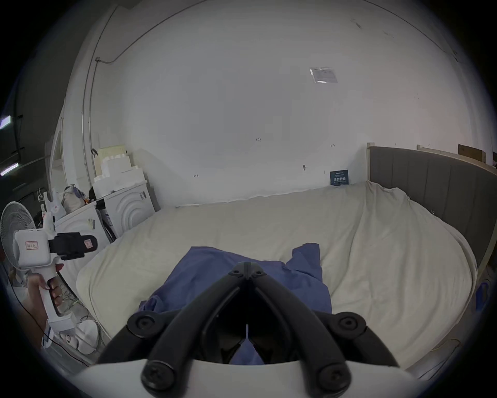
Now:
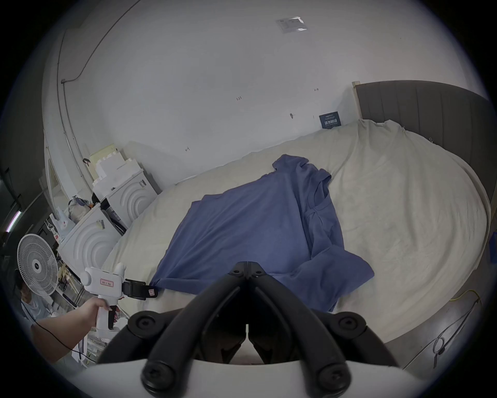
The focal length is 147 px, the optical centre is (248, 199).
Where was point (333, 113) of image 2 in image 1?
[343, 171]
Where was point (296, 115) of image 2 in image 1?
[308, 167]
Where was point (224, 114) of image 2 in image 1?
[240, 151]
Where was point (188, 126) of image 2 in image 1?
[202, 153]
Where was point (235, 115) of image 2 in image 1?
[250, 155]
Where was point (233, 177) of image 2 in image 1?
[238, 221]
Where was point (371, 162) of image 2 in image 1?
[376, 234]
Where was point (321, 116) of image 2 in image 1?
[331, 173]
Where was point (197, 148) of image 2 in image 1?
[206, 177]
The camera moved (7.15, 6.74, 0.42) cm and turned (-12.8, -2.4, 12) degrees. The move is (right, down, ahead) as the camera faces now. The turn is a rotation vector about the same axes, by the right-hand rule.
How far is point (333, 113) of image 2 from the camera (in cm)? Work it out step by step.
In image 1: (343, 171)
Lens distortion: too large to triangulate
Depth: about 94.5 cm
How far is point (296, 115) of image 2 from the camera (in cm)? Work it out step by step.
In image 1: (308, 167)
Lens distortion: too large to triangulate
Depth: about 101.4 cm
